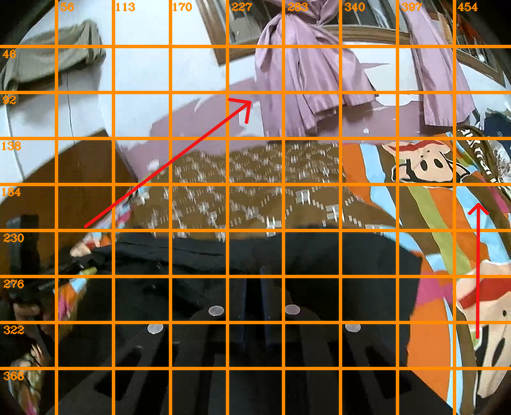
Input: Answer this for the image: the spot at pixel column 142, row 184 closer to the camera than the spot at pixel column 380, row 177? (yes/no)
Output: no
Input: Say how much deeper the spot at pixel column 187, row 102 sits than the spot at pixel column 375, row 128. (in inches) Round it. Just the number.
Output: 5
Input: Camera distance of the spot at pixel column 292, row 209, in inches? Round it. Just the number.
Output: 13
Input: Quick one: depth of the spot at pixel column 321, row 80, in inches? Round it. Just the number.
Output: 21
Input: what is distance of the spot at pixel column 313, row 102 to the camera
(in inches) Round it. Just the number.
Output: 23
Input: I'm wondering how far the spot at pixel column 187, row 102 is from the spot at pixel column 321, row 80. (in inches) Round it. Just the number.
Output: 25
